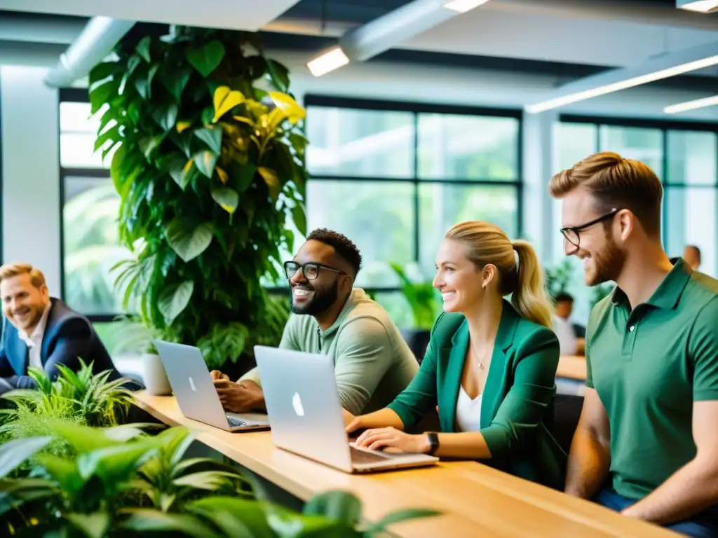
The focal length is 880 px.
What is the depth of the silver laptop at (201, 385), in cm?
274.2
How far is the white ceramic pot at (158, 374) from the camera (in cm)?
353.1
